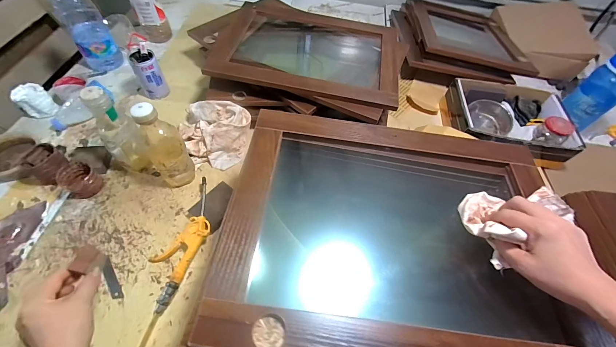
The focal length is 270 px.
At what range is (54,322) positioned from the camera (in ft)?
1.022

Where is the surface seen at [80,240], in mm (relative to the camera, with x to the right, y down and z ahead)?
(-459, 135, 535)

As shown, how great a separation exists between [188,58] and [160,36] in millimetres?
164

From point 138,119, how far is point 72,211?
29.5 cm

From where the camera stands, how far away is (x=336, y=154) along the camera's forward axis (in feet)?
1.539

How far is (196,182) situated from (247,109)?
0.219 meters

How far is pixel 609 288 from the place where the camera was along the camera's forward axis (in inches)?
10.71

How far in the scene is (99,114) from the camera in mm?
504

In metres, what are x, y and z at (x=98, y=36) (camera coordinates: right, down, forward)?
(-0.623, -0.406, 0.791)

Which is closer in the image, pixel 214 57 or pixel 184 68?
pixel 214 57

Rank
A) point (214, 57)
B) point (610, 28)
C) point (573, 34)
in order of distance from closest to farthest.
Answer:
point (214, 57) < point (573, 34) < point (610, 28)

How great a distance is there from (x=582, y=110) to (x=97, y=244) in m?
1.288

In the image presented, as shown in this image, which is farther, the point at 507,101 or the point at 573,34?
the point at 573,34

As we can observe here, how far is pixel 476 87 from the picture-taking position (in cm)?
79.7

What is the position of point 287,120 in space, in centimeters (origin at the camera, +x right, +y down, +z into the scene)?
(-3.5, -9.1, 45.4)

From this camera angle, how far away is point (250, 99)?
0.682 meters

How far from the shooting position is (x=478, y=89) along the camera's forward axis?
79.2 centimetres

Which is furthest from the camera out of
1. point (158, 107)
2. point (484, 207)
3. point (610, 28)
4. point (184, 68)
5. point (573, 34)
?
point (610, 28)

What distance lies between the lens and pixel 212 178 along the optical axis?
2.105 feet

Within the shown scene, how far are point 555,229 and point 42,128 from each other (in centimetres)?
106.7

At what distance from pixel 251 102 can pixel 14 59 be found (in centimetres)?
96.1

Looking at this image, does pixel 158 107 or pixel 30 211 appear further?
pixel 158 107

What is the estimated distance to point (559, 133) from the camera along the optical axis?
2.426 feet
